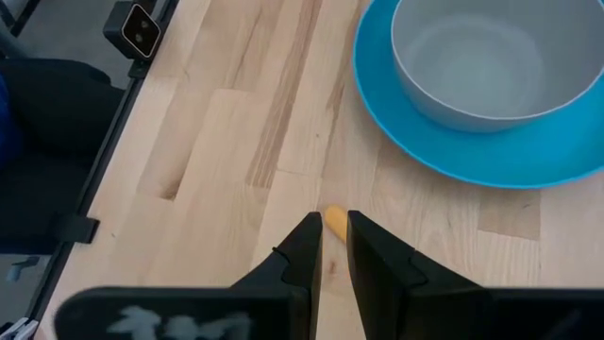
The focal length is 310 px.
<question>Does the camera see pixel 351,308 at a greater distance than pixel 404,93?</question>
<answer>no</answer>
<question>At what distance from the camera does pixel 202,19 appear? Roughly is fine.</question>
<answer>It's 0.37m away.</answer>
<question>How far are pixel 306,76 and pixel 83,54 from each other? Roughly is fine.</question>
<answer>Roughly 1.68m in a straight line.</answer>
<question>How far is pixel 524,212 from where the picture was taken? Roughly is fine.</question>
<answer>Approximately 0.26m.</answer>
<question>Depth reading at pixel 236,262? Roughly is fine.</question>
<answer>That's 0.27m.</answer>
<question>Distance of pixel 83,54 from the lens? Roughly is fine.</question>
<answer>It's roughly 1.50m from the lens.</answer>
<question>Let me know the depth of pixel 306,76. Roughly is fine.</question>
<answer>Roughly 0.32m from the viewpoint.</answer>
